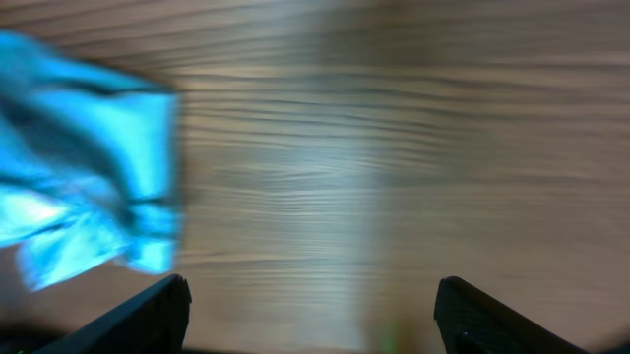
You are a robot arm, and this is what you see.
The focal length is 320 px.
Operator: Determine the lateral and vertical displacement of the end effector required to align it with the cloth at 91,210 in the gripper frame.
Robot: Left 16.0 cm and down 4.7 cm.
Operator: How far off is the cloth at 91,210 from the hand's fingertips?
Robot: About 20.7 cm.
